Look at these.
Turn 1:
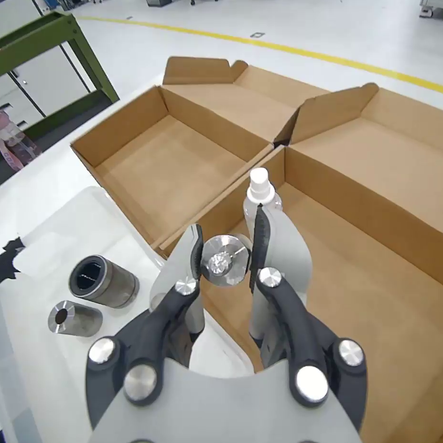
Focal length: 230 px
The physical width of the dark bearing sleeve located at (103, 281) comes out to 5.3 cm.
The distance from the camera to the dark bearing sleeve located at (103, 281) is 25.5 cm.
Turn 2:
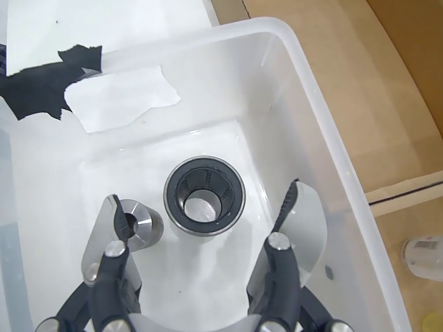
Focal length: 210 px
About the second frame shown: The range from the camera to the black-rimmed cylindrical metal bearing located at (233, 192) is 13.2 cm.
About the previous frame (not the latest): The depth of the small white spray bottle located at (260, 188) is 19.9 cm.
